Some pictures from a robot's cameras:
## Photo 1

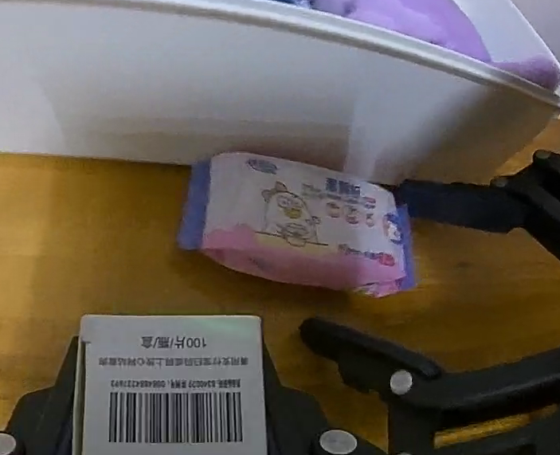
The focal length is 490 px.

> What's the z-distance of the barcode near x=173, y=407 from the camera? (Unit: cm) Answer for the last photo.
7.9 cm
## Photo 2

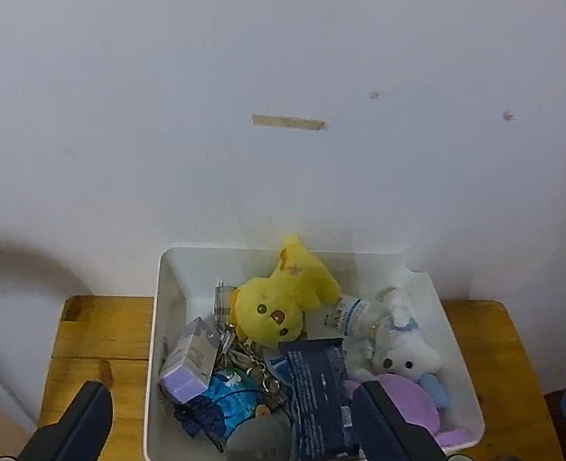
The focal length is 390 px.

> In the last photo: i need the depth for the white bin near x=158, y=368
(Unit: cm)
28.9 cm
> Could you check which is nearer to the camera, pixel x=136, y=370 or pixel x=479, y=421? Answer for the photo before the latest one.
Pixel x=136, y=370
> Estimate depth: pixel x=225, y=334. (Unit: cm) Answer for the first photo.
9.1 cm
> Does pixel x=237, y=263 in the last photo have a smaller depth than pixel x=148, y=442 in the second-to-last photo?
Nope
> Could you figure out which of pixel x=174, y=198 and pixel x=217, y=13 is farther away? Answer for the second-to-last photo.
Pixel x=174, y=198
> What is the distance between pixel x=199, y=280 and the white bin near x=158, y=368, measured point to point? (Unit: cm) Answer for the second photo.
12.3 cm
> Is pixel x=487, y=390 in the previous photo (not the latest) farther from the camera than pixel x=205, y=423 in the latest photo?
Nope
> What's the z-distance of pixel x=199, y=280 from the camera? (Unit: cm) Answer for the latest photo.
39.6 cm
